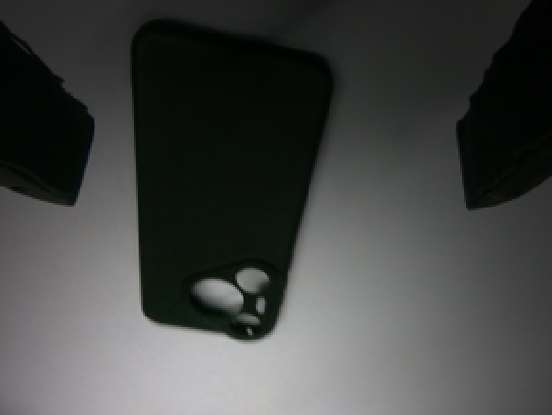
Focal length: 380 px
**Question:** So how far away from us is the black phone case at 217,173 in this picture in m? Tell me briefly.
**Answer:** Looking through the camera, the black phone case at 217,173 is about 0.164 metres away.

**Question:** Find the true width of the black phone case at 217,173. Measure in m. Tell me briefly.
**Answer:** The physical width of the black phone case at 217,173 comes out to 0.076 metres.

